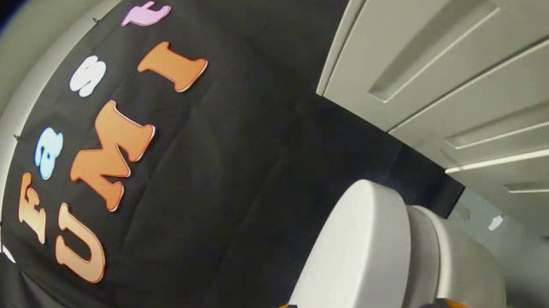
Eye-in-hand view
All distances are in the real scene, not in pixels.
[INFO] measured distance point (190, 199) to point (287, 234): 39 cm
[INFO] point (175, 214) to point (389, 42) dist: 98 cm
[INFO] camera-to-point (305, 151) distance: 104 cm
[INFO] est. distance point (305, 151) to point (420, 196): 49 cm
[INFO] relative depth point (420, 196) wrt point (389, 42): 74 cm
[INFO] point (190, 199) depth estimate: 103 cm
